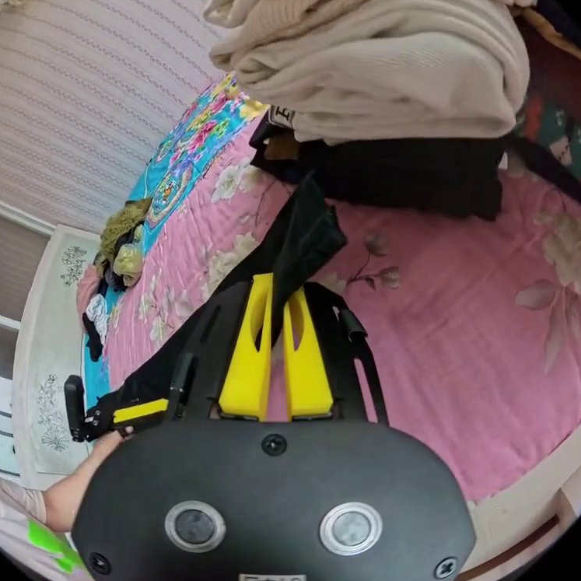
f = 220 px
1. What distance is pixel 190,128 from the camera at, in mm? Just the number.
825
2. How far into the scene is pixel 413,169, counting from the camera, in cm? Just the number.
19
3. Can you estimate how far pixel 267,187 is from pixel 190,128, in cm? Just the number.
88
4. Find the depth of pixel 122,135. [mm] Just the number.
1015
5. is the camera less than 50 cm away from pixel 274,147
Yes
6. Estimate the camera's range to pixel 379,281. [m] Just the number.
0.23
